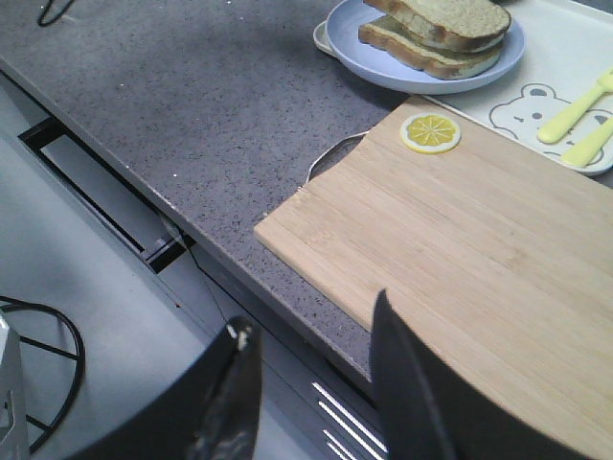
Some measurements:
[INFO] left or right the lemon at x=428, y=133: right
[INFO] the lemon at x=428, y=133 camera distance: 18.4 in
